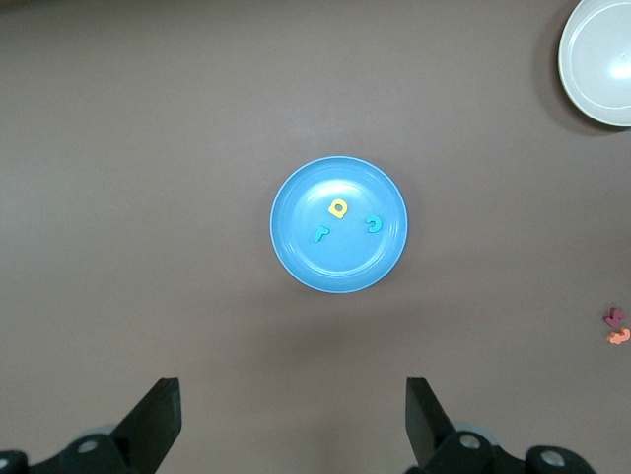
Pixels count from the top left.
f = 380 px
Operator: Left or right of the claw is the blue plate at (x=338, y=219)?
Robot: Right.
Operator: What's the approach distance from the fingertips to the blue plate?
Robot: Approximately 40.8 centimeters.
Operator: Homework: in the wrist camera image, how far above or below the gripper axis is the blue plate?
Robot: It's 5.9 centimeters up.
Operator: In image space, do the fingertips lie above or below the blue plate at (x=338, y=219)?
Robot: The fingertips appear below the blue plate at (x=338, y=219) in the picture.
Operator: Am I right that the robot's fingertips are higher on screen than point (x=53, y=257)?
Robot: No.
